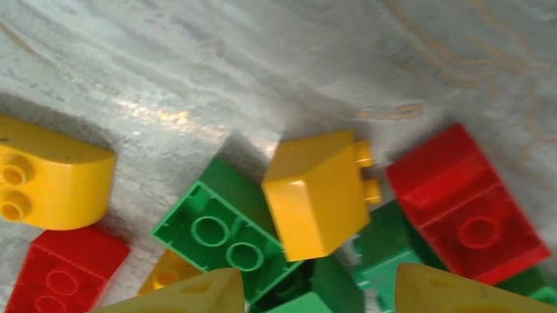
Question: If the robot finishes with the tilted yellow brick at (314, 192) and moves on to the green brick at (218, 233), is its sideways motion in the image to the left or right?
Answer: left

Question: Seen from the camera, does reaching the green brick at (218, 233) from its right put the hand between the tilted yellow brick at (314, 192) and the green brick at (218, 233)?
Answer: yes

